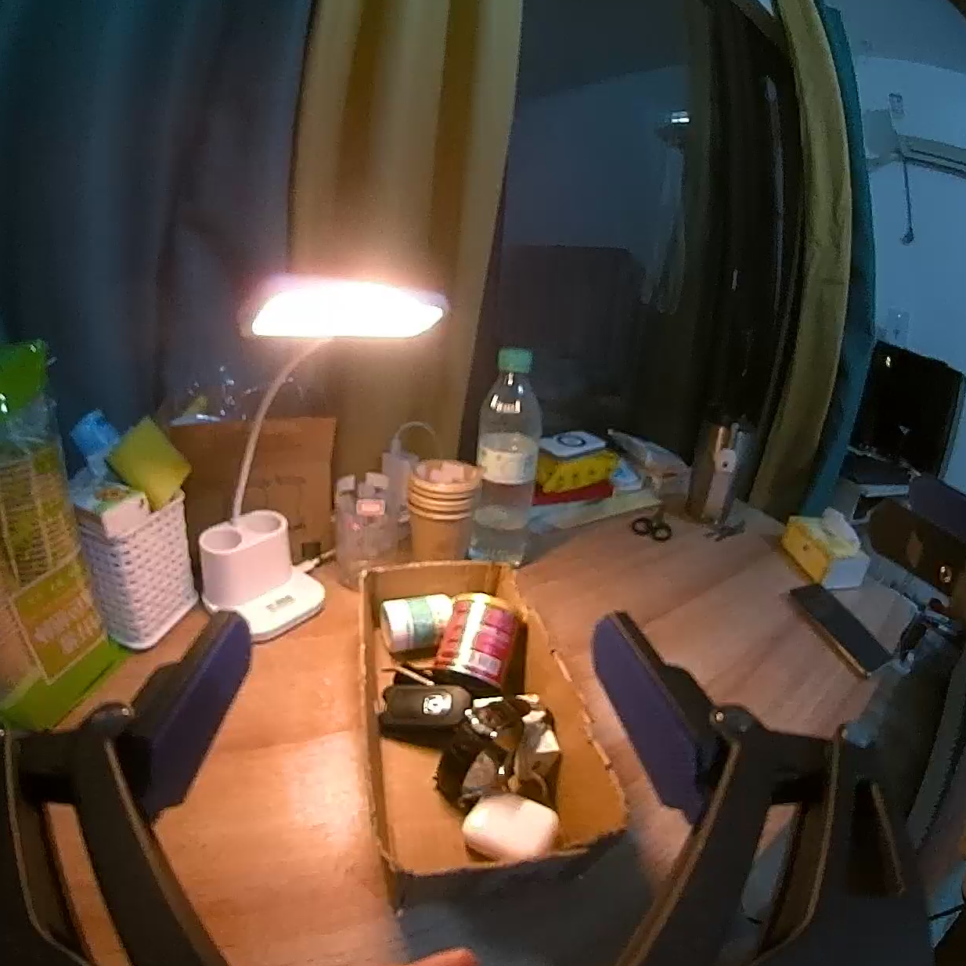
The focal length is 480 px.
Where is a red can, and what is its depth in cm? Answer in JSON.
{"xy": [479, 639], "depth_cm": 32.8}
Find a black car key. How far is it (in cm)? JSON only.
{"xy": [413, 707], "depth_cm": 30.5}
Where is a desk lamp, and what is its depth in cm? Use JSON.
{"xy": [248, 572], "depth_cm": 41.0}
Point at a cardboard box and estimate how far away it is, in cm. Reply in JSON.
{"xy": [422, 848], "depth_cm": 22.8}
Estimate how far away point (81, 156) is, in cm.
30.6
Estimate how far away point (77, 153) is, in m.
0.302
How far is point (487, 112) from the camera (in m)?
0.432
